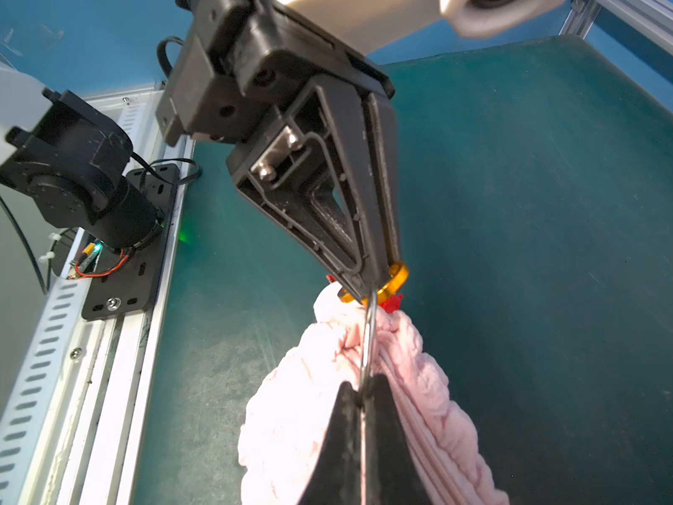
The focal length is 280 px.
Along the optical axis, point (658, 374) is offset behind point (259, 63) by 6.3 in.
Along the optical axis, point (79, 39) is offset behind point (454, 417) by 12.8 in.
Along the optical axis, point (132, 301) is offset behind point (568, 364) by 2.5 in.
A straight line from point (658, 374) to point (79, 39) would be 33.7 in long.
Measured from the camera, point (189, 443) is 10.1 in away.
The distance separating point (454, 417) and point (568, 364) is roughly 7.5 in.
